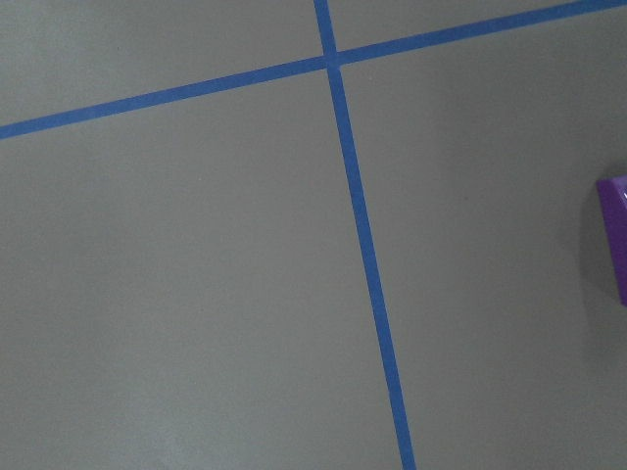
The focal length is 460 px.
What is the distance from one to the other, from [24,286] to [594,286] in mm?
440

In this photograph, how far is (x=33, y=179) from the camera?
14.14 inches

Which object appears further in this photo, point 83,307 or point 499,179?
point 83,307

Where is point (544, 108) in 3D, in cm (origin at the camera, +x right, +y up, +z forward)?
(16.9, 9.5, 33.4)

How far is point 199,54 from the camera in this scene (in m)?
0.35

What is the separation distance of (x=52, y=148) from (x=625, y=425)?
1.604 feet

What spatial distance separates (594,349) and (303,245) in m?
0.23

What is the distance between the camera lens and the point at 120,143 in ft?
1.16

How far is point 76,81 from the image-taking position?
1.161 feet

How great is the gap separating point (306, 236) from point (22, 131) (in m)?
0.24

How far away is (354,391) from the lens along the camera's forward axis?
35.2 cm

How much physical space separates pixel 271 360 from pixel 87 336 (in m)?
0.15

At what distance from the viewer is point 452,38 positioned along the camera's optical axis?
33.6 centimetres

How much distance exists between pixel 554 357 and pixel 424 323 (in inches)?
3.95

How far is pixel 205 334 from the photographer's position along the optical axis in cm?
35.7

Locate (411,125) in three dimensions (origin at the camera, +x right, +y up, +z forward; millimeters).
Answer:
(73, 84, 341)

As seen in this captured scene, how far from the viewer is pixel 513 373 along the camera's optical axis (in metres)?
0.34

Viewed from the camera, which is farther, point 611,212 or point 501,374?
point 501,374

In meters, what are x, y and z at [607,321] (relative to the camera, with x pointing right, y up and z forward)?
(0.219, -0.063, 0.338)

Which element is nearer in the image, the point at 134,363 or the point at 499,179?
the point at 499,179

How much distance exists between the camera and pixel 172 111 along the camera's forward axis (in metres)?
0.35
